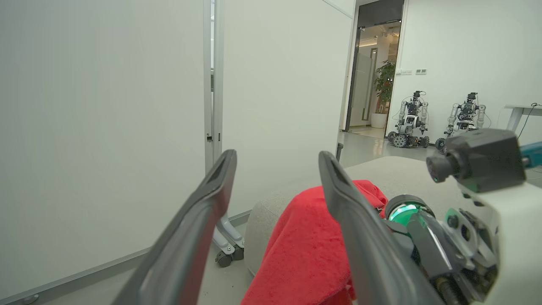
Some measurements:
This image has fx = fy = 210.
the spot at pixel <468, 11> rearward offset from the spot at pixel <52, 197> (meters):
2.46
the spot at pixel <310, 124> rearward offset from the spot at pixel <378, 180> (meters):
0.49
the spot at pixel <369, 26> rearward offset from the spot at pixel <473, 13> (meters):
1.29
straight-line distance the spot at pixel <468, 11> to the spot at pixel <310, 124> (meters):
3.83
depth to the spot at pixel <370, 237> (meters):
0.06
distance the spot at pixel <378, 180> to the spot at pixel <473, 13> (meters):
4.07
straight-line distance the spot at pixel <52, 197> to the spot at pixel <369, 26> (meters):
5.29
